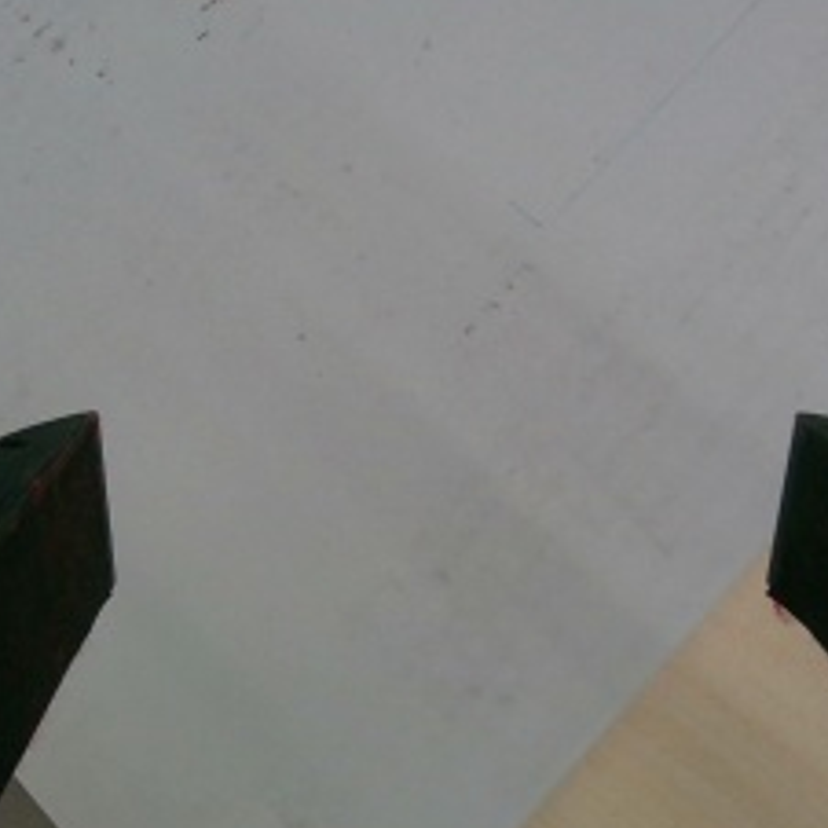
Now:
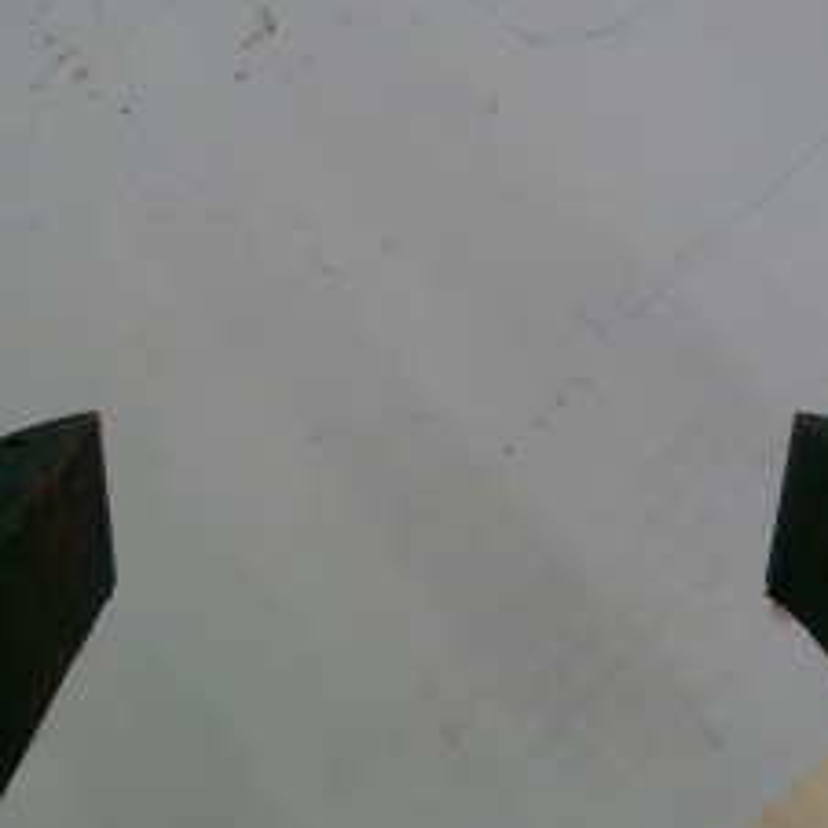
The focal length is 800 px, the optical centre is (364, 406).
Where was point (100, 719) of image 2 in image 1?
[132, 601]
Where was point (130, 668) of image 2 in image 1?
[154, 554]
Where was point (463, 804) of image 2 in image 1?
[459, 631]
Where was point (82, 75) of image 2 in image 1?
[58, 46]
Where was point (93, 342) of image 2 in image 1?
[92, 277]
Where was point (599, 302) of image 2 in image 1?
[534, 200]
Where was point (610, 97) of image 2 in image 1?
[527, 28]
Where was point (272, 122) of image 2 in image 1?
[236, 73]
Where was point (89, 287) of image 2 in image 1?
[84, 230]
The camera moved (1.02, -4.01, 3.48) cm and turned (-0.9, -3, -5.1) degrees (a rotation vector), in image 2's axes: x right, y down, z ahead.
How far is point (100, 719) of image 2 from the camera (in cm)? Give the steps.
Same point in image 1: (132, 601)
Lens distortion: small
With the camera's turn undone = (132, 601) rotated by (0.9, 3, 5.1) degrees = (162, 566)
Parallax in y = 566 - 719 = -153 px
Pixels from centre = 566 - 406 = 160 px
Depth = (focal length * move down - pixels from centre * move ahead) / parallax = (800 * (-4.01) - 160 * 3.48) / (-153) = (-3208 - 556.8) / (-153) = -3764.8 / (-153) = 24.6 cm
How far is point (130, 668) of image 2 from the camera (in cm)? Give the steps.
Same point in image 1: (154, 554)
Lens distortion: small
With the camera's turn undone = (154, 554) rotated by (0.9, 3, 5.1) degrees = (187, 522)
Parallax in y = 522 - 668 = -146 px
Pixels from centre = 522 - 406 = 116 px
Depth = (focal length * move down - pixels from centre * move ahead) / parallax = (800 * (-4.01) - 116 * 3.48) / (-146) = (-3208 - 403.68) / (-146) = -3611.68 / (-146) = 24.7 cm
